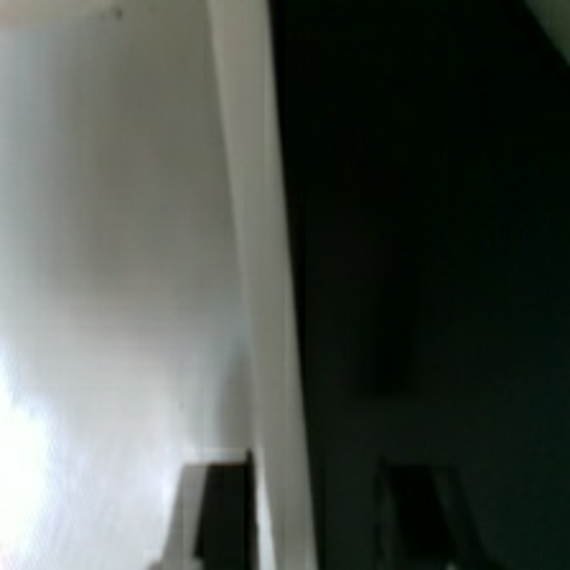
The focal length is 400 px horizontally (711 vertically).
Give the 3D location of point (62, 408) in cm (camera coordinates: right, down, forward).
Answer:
(-4.7, 1.5, 8.4)

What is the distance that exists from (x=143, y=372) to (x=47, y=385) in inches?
0.75

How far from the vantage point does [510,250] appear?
0.283 feet

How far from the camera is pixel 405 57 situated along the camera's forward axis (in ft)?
0.249

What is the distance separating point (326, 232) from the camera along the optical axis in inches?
3.21

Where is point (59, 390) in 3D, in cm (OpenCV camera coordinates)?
(-4.7, 1.3, 8.3)

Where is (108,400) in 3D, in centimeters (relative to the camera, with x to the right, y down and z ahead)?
(-3.8, 1.4, 8.4)

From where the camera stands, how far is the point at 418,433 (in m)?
0.094

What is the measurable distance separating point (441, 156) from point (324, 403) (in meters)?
0.038

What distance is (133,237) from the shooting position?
0.078 meters

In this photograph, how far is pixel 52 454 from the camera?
8.5 cm

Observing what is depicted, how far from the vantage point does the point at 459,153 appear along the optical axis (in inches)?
3.18

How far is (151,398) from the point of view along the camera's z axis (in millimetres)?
85

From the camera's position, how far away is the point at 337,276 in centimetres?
8.4

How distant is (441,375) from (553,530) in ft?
0.142

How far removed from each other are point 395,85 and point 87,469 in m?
0.078

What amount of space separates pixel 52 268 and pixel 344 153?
0.058 metres

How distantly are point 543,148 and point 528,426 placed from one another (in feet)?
0.124
